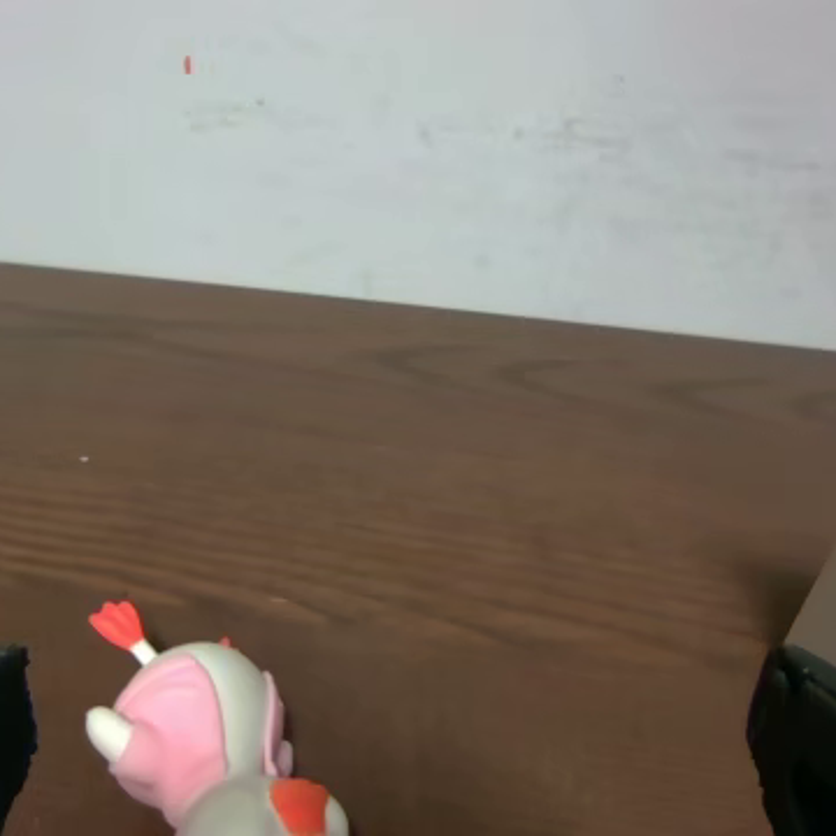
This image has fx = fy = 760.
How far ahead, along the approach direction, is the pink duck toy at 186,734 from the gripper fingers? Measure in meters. 0.09 m.
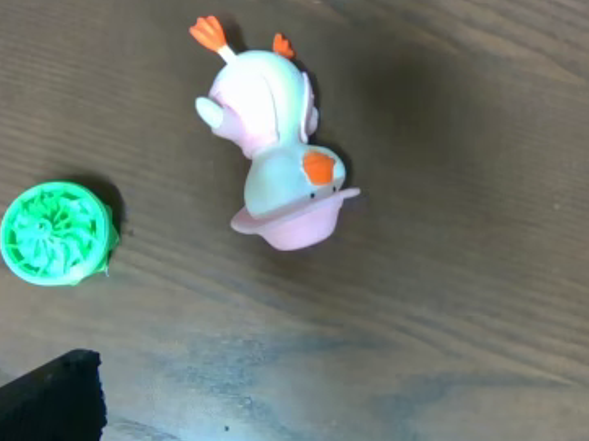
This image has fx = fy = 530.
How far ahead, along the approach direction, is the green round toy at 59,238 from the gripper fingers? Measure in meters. 0.15 m.
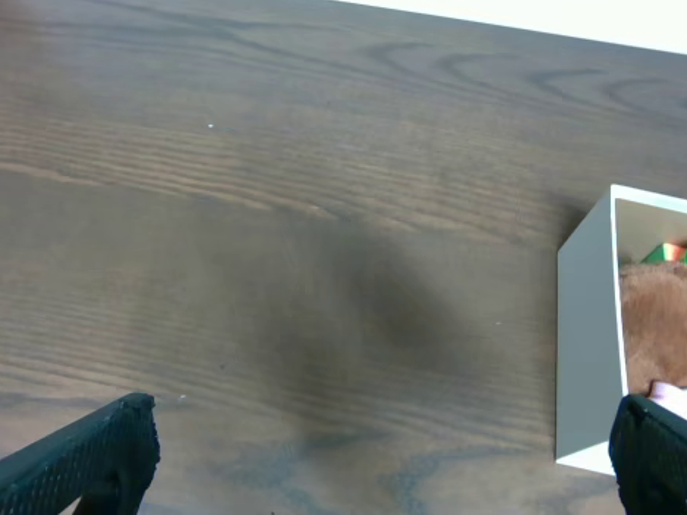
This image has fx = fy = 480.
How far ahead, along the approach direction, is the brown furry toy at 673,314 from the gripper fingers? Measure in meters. 0.19 m.
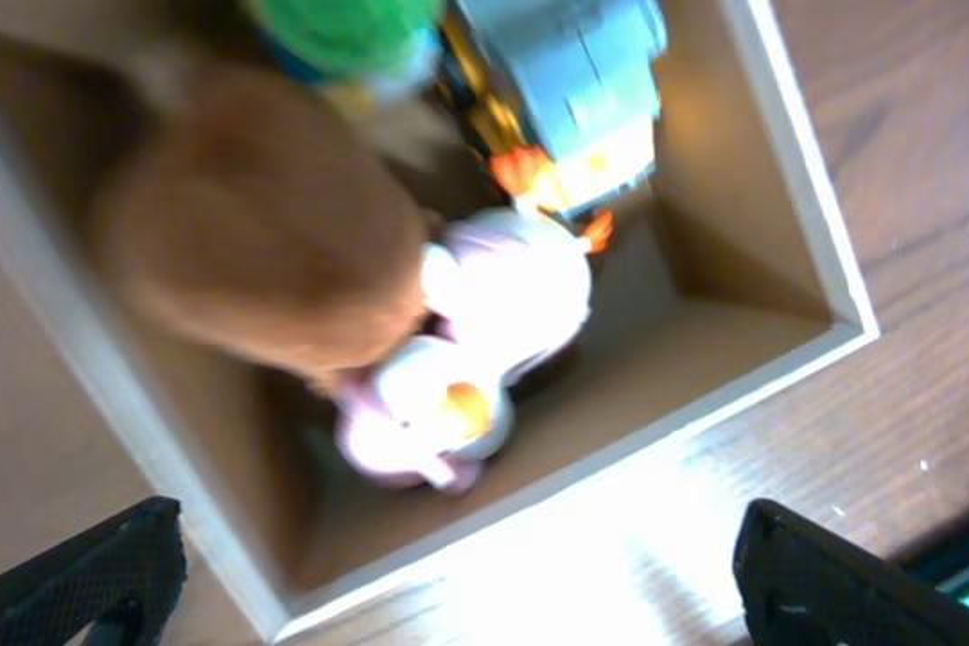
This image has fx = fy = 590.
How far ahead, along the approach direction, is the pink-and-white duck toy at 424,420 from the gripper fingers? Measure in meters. 0.08 m.
